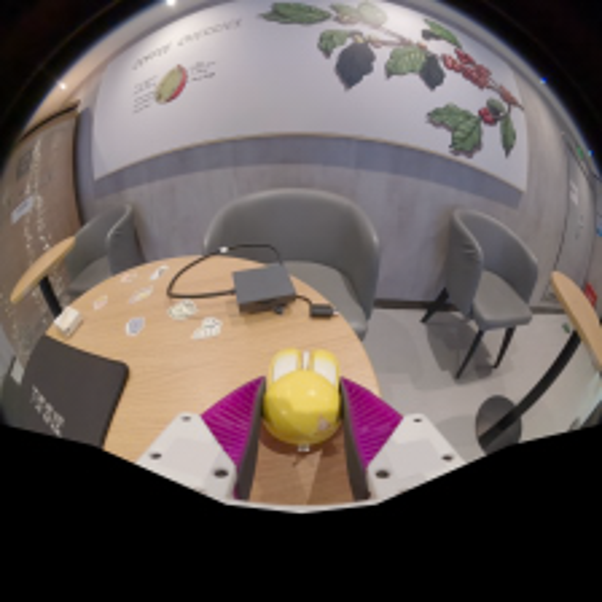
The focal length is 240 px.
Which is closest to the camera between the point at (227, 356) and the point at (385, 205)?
The point at (227, 356).
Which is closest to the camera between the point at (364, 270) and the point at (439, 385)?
The point at (364, 270).
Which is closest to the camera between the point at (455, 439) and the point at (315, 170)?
The point at (455, 439).
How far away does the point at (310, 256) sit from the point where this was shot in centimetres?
Depth: 107.0 cm.
